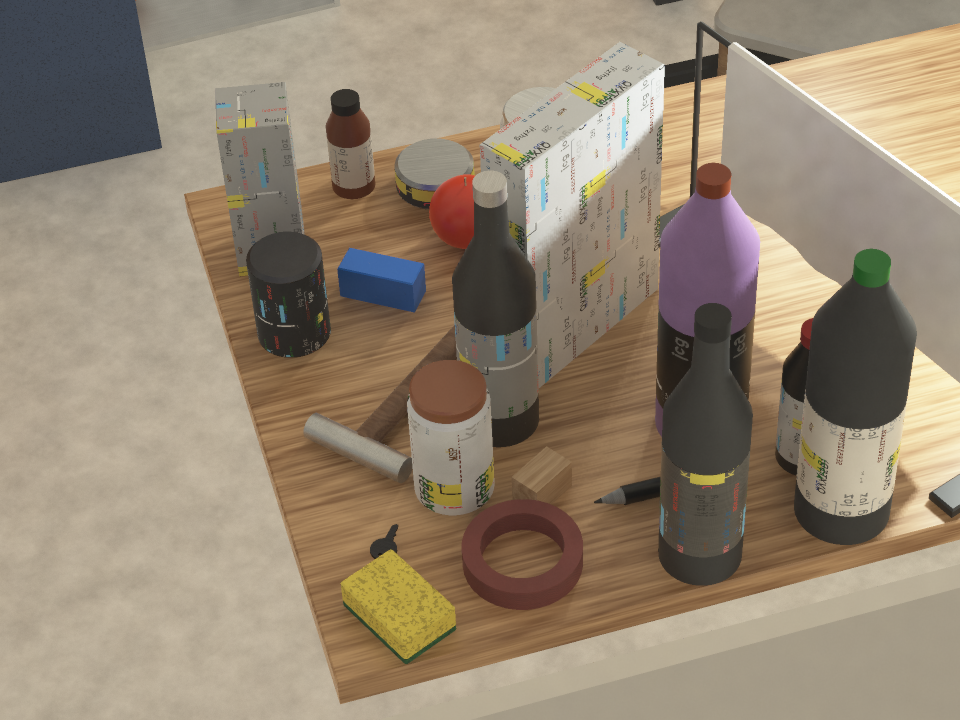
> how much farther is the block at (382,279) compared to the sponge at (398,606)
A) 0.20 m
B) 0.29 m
B
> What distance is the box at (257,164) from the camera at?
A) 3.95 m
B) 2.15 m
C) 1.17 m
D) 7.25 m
B
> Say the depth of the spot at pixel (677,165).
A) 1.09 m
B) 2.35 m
B
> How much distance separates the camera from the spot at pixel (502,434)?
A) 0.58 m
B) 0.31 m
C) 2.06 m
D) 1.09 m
C
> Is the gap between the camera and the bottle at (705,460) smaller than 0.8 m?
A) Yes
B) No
B
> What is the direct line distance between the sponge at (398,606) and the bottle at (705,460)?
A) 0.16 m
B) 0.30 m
B
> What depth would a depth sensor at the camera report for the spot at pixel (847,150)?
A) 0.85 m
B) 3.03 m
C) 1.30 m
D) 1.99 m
D
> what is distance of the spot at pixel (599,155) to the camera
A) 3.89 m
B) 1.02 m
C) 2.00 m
C
